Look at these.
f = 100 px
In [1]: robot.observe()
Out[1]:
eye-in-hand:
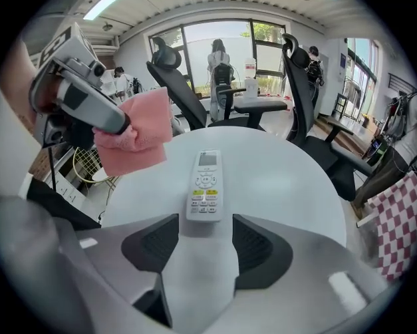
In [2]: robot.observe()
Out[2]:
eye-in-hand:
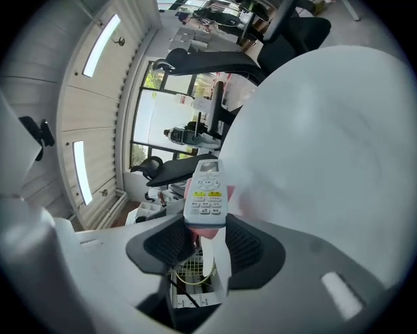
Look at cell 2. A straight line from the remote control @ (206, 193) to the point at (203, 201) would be 1.1 centimeters long.
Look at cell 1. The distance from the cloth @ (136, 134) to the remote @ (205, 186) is 11.7 centimeters.
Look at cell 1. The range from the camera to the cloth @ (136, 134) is 8.9 centimeters.
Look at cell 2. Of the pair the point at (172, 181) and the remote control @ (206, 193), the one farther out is the point at (172, 181).
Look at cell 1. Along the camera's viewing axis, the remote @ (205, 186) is 15.4 centimeters out.
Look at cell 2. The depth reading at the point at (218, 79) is 219.1 centimeters.
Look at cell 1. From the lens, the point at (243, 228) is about 8.2 centimeters away.
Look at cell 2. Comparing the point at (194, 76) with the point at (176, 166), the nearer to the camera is the point at (176, 166).
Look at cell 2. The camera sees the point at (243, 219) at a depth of 7.9 centimeters.
